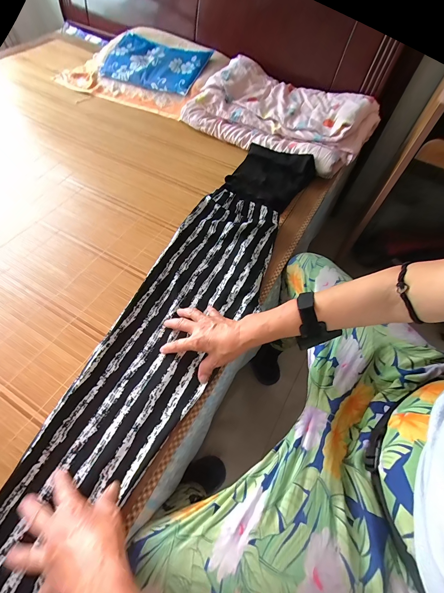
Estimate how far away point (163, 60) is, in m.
0.923
